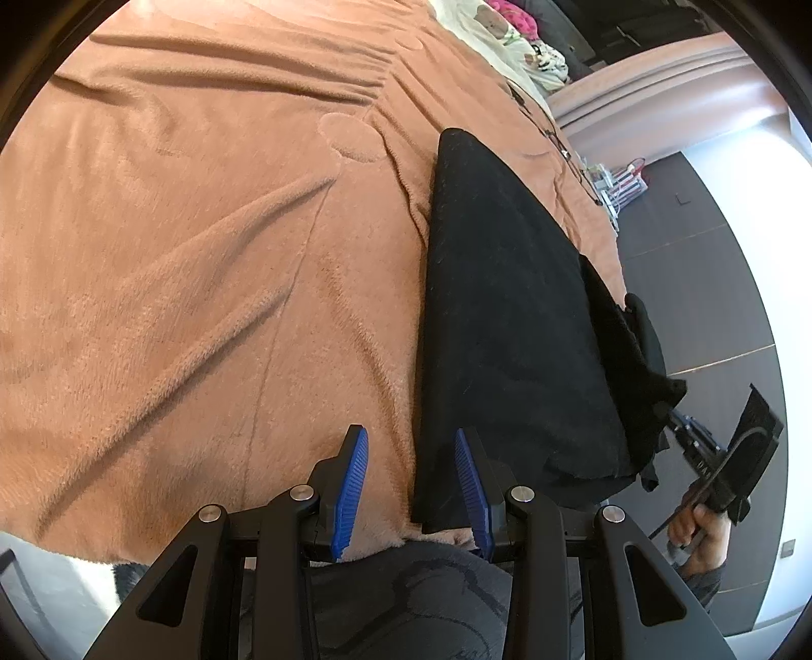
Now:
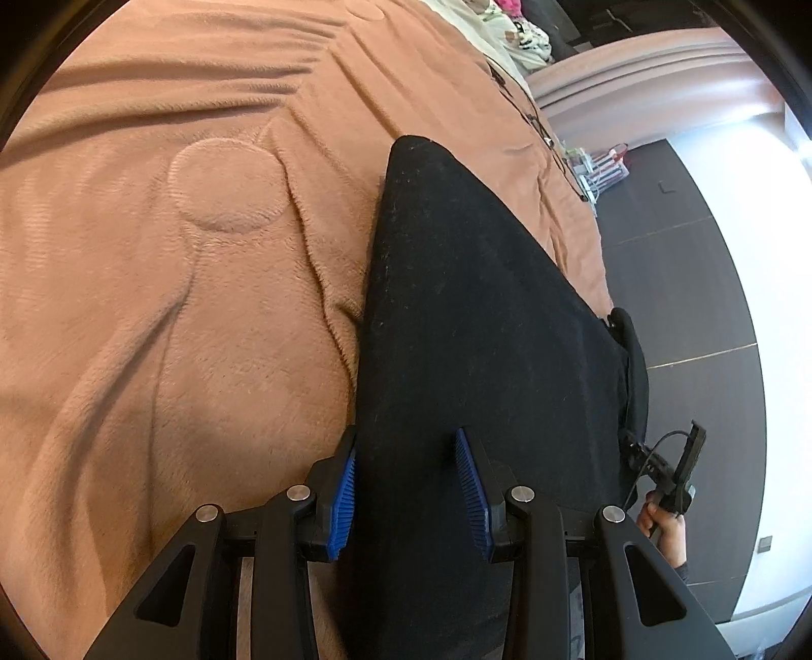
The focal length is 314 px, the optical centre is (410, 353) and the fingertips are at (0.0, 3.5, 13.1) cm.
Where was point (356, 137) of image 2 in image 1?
[418, 129]
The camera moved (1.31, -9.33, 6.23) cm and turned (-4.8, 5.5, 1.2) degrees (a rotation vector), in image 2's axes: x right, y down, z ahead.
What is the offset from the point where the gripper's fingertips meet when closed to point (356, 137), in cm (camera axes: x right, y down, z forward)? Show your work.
Match in image 1: (418, 129)
Lens distortion: too large to triangulate
Depth: about 14.5 cm
Right of the camera: about -3.1 cm
Down from the camera: about -12.2 cm
Offset = (right, down, depth) - fingertips = (-3.1, -12.2, 14.5) - (0.0, 3.5, 13.1) = (-3.1, -15.7, 1.4) cm
Between the fingers? no
